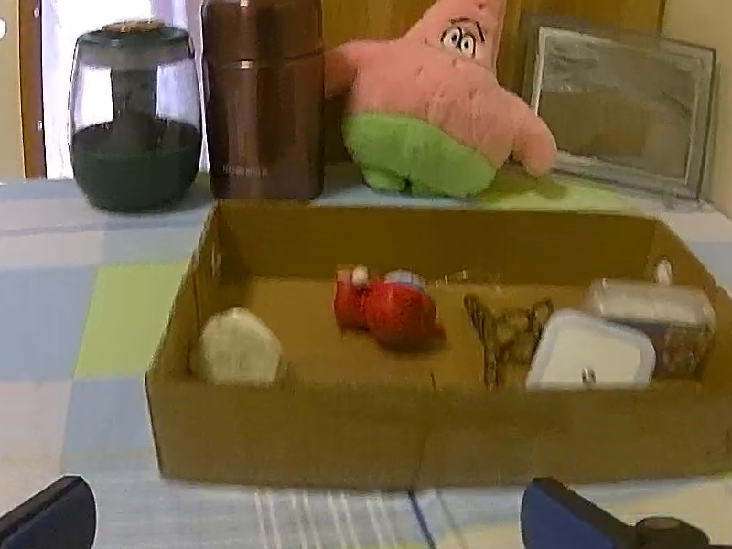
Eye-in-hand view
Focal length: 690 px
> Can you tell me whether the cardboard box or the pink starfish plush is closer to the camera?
The cardboard box
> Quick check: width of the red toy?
46 mm
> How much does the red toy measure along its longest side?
65 mm
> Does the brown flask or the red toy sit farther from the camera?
The brown flask
